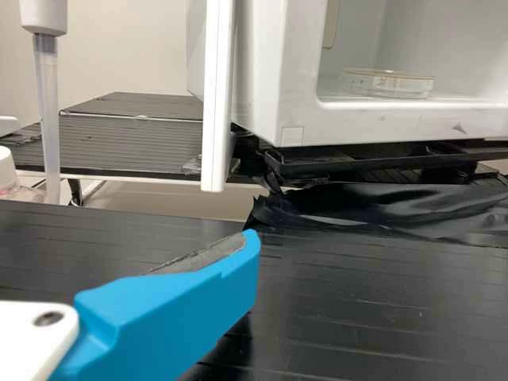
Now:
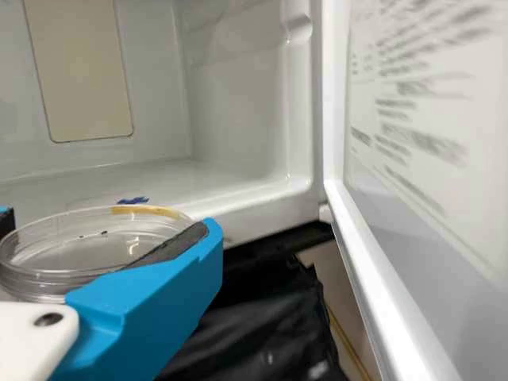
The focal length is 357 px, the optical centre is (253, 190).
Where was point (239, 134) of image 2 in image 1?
[450, 53]
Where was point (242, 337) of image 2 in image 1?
[464, 201]
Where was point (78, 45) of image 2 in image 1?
out of view
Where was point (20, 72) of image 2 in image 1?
out of view
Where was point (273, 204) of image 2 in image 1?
[502, 108]
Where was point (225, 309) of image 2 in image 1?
[446, 181]
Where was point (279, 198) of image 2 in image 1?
[506, 104]
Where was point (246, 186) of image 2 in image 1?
[464, 95]
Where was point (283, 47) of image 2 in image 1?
out of view
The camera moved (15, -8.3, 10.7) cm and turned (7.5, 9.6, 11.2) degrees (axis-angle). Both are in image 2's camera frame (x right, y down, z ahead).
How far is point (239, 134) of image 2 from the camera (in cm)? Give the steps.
Match in image 1: (450, 53)
Lens distortion: small
With the camera's turn undone = (450, 53) rotated by (-7.5, -9.6, -11.2) degrees = (350, 85)
Shift in x = 350 - 239 = 111 px
Pixels from centre = 350 - 253 = 97 px
Depth = (focal length * move right - pixels from centre * move ahead) / shift = (357 * 15 - 97 * 10.7) / 111 = (5355 - 1037.9) / 111 = 4317.1 / 111 = 38.9 cm
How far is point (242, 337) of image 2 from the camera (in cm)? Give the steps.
Match in image 1: (464, 201)
Lens distortion: small
With the camera's turn undone = (464, 201) rotated by (-7.5, -9.6, -11.2) degrees = (394, 212)
Shift in x = 394 - 242 = 152 px
Pixels from centre = 394 - 253 = 141 px
Depth = (focal length * move right - pixels from centre * move ahead) / shift = (357 * 15 - 141 * 10.7) / 152 = (5355 - 1508.7) / 152 = 3846.3 / 152 = 25.3 cm
